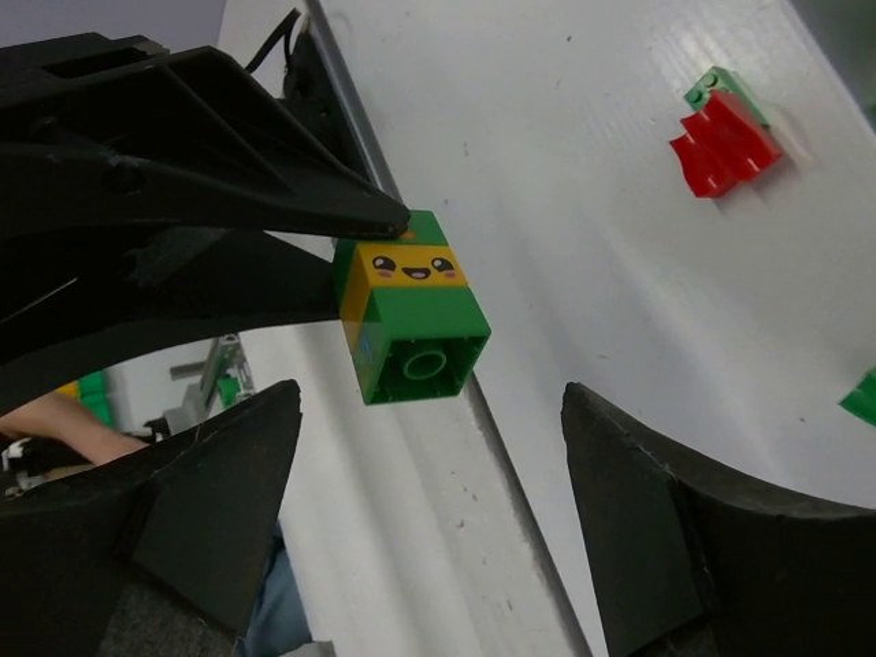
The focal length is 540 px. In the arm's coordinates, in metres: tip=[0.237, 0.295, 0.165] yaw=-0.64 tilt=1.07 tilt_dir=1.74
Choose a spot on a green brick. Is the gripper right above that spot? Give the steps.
Green brick: at (424, 336)
Where the gripper would land: (715, 321)
Offset right in the image ~ 0.001 m
Offset up in the image ~ 0.017 m (measured in the arm's xy plane; from this camera angle, the point appears below the landing spot)
Image right, in the arm's axes = (cos(yaw), sin(yaw)) = (cos(-0.64), sin(-0.64)) = (0.802, -0.597)
Image up, in the arm's axes = (-sin(yaw), cos(yaw)) = (0.597, 0.802)
Move = offset right * image right + offset up * image up = 0.001 * (0.802, -0.597) + 0.017 * (0.597, 0.802) = (0.011, 0.013) m
Goal = tip + move = (0.237, 0.295) + (0.011, 0.013) = (0.248, 0.308) m
Length of the move = sqrt(0.011**2 + 0.013**2) = 0.017 m
Lined up (within 0.02 m)? 0.017 < 0.02, so yes
